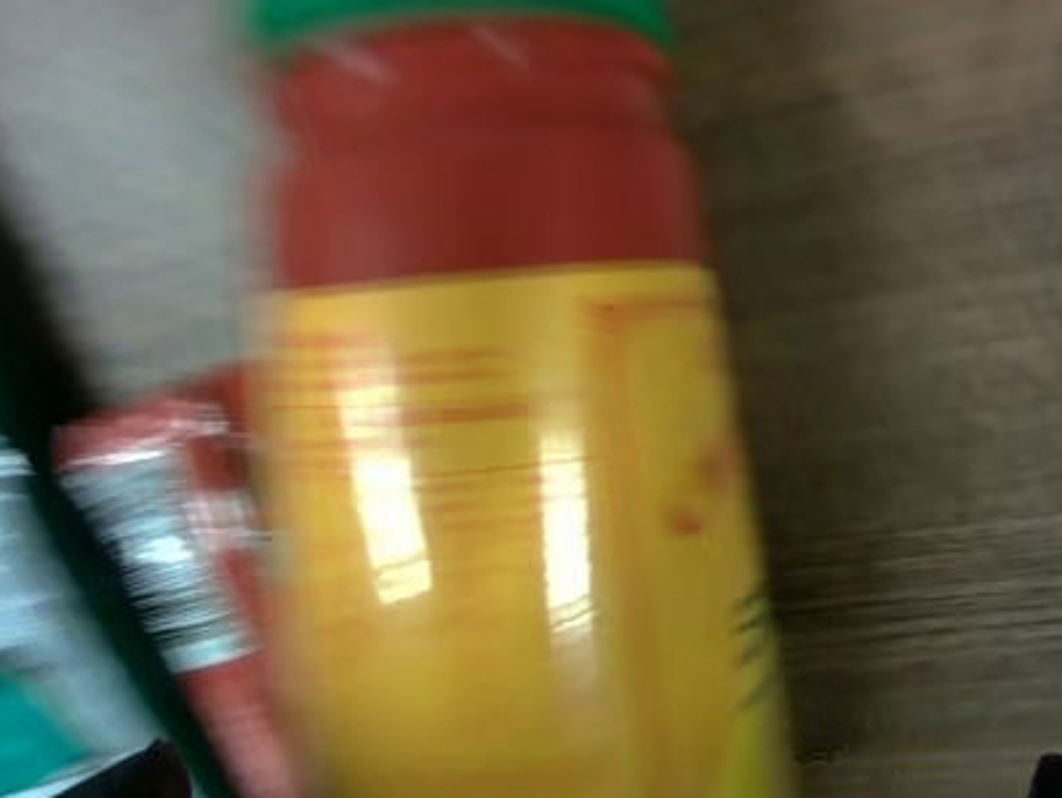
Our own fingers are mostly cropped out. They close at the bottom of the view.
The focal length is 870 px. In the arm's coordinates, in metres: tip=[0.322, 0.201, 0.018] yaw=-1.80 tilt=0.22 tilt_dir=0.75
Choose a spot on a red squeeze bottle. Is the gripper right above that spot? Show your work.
Red squeeze bottle: pixel (526, 663)
Where the gripper would land: (603, 795)
Gap right in the picture: about -0.004 m
Gap up in the picture: about 0.024 m
Picture right, in the arm's axes = (cos(yaw), sin(yaw)) = (cos(-1.80), sin(-1.80)) = (-0.227, -0.974)
Picture up, in the arm's axes = (-sin(yaw), cos(yaw)) = (0.974, -0.227)
Move = gap right * picture right + gap up * picture up = -0.004 * (-0.227, -0.974) + 0.024 * (0.974, -0.227) = (0.024, -0.002) m
Target = tip + move = (0.322, 0.201) + (0.024, -0.002) = (0.346, 0.199) m
Distance to move = sqrt(0.024^2 + (-0.002)^2) = 0.024 m
Lined up (within 0.02 m)? 0.024 >= 0.02, so no
